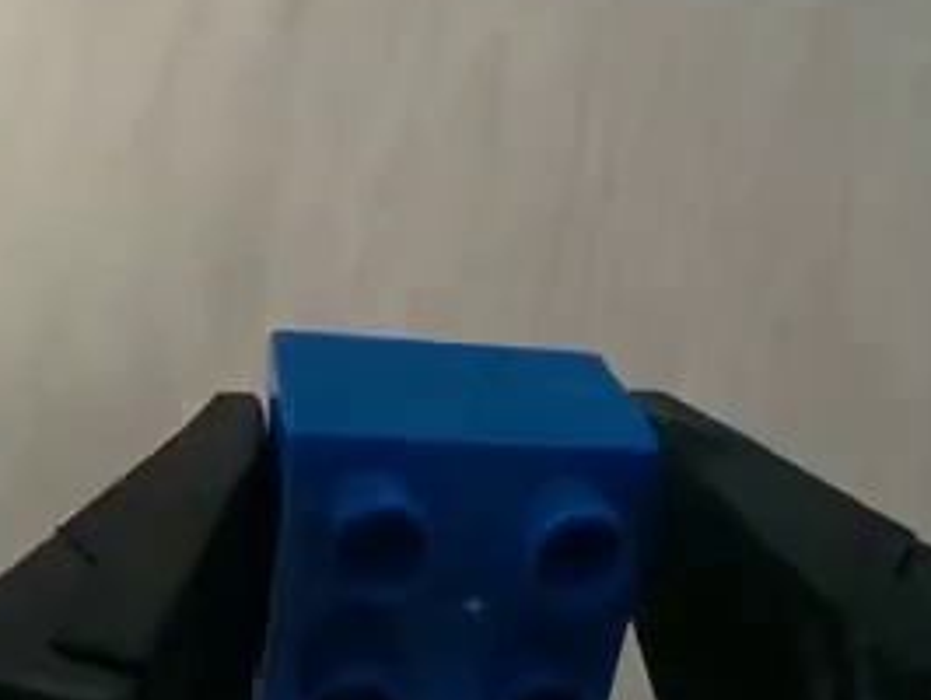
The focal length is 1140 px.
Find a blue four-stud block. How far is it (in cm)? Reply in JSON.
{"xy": [453, 533], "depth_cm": 8.8}
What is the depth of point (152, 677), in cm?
6.3
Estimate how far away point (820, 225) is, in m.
0.267
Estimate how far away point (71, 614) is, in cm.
6.5
